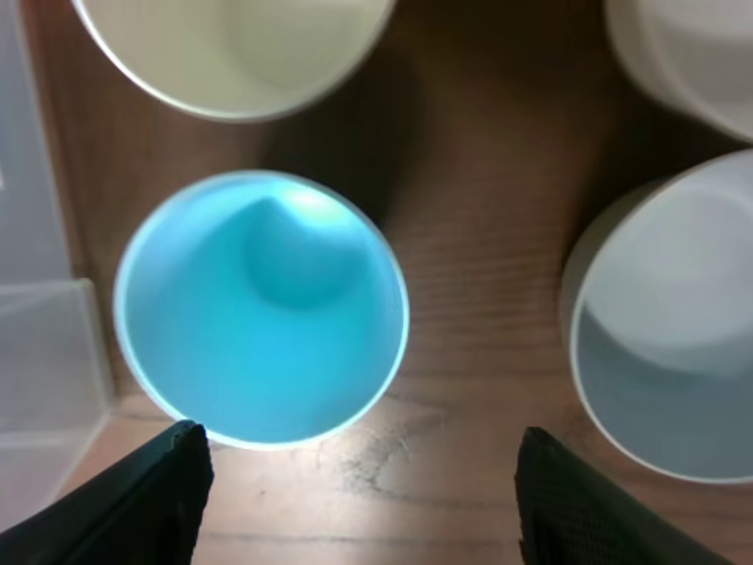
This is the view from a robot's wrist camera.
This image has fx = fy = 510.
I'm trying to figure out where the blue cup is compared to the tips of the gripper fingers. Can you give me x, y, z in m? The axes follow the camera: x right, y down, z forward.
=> (-0.038, -0.025, 0.113)
